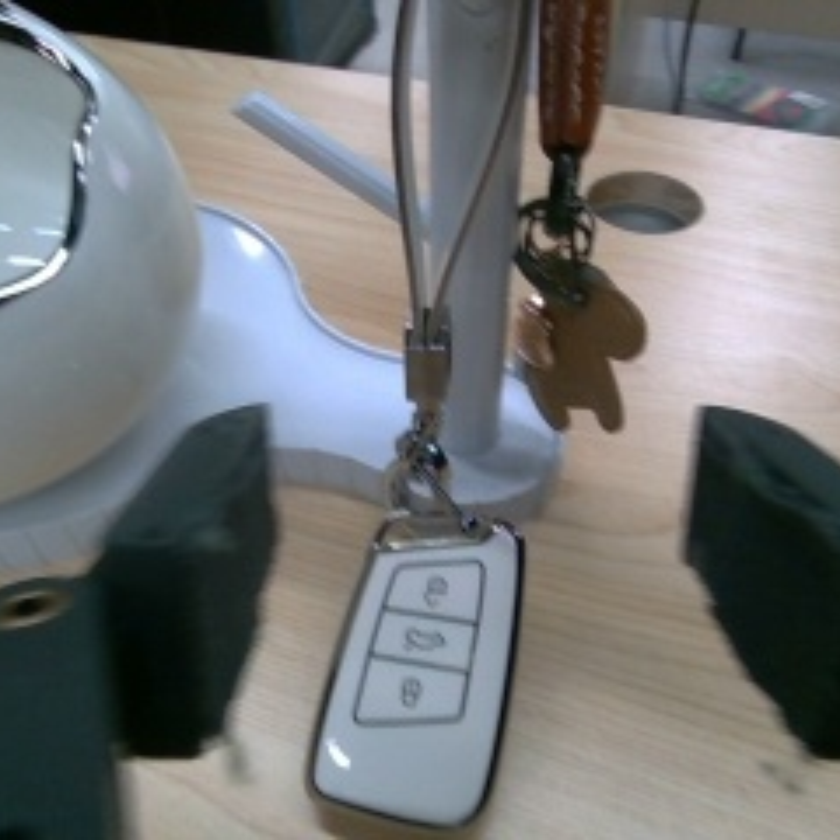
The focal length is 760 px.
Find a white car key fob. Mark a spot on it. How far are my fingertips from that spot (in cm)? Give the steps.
Where the fingertips would meet: at (482, 464), depth ~ 11.2 cm
White car key fob: at (411, 726), depth ~ 15.9 cm
Forward = object depth - fingertip depth = 15.9 - 11.2 = 4.7 cm
Right of the fingertips ~ -1.1 cm
Down from the fingertips ~ 5.8 cm
Straight-line distance = sqrt(forward**2 + right**2 + down**2) = sqrt(4.7**2 + (-1.1)**2 + 5.8**2) = 7.5 cm
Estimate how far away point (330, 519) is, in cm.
21.9
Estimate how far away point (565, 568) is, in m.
0.206
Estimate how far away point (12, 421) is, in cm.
16.1
